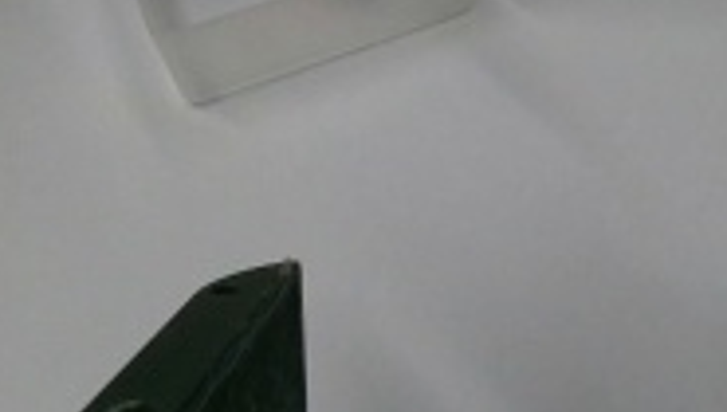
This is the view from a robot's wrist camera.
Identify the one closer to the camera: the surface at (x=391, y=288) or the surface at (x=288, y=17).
The surface at (x=391, y=288).
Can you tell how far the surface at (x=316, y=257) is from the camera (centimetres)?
About 16.4 cm.
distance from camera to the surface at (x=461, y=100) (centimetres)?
About 18.4 cm.
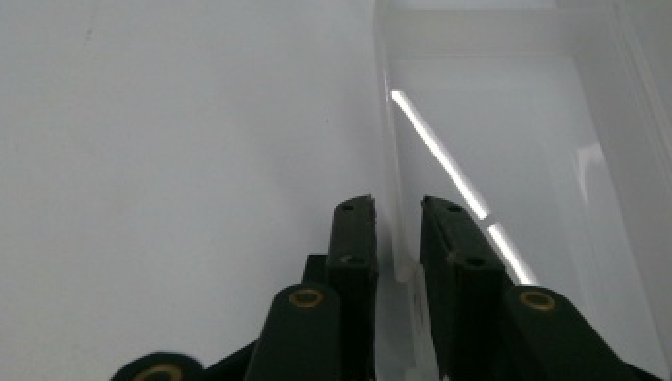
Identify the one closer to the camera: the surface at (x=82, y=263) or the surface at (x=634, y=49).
The surface at (x=82, y=263).
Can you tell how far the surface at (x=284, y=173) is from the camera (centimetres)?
About 12.4 cm.
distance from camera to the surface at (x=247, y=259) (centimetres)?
About 11.5 cm.
